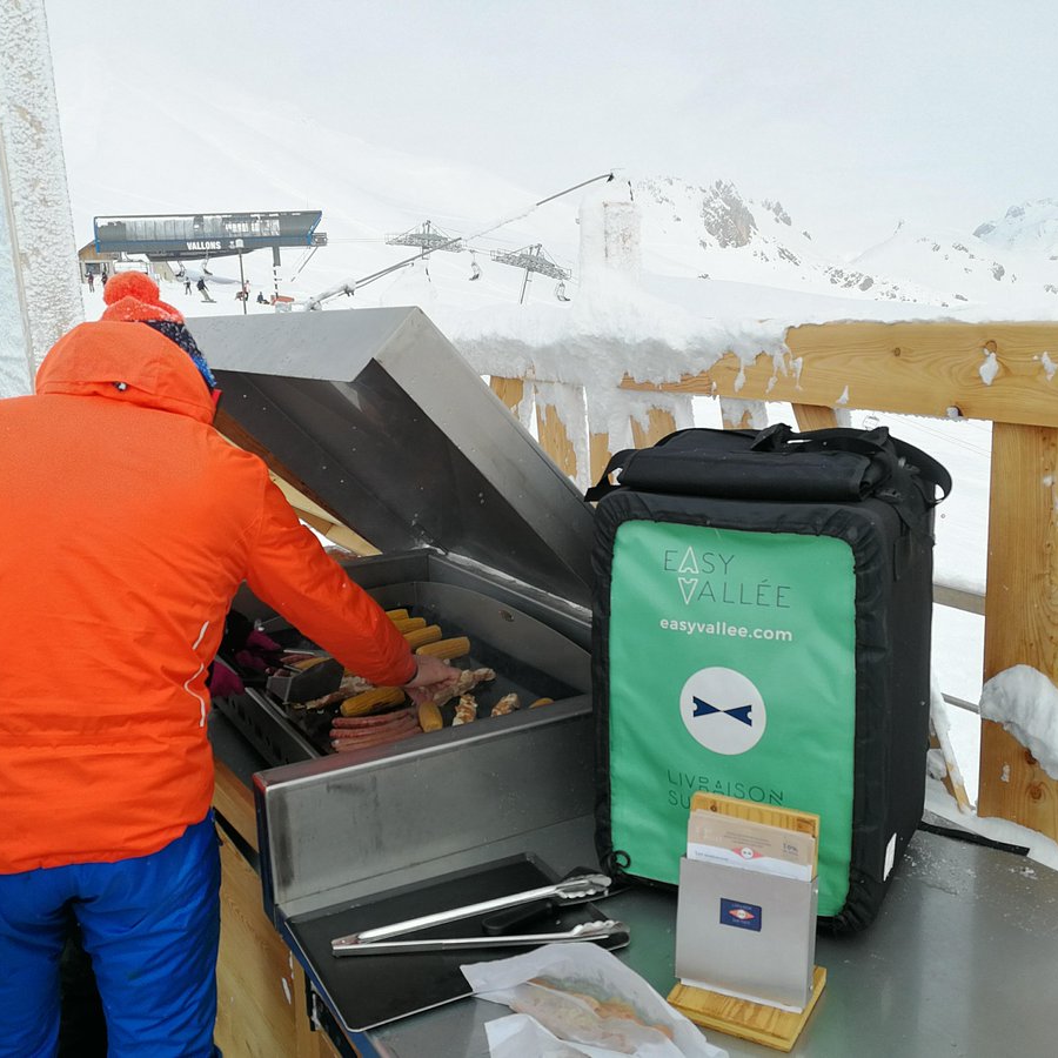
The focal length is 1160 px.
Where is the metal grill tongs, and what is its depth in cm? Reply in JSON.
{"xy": [489, 905], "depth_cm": 132.2}
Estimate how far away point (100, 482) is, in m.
1.413
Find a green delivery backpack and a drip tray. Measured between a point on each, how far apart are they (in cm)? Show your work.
Green delivery backpack: pixel (764, 644), depth: about 122.8 cm
Drip tray: pixel (420, 971), depth: about 123.8 cm
Gap across the image: about 50.6 cm
Depth gap = 123.8 - 122.8 = 1.0 cm
Straight-line distance = sqrt(gap across the image^2 + depth gap^2) = sqrt(50.6^2 + 1.0^2) = 50.6 cm
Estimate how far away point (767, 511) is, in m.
1.208
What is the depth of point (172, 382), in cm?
149.0
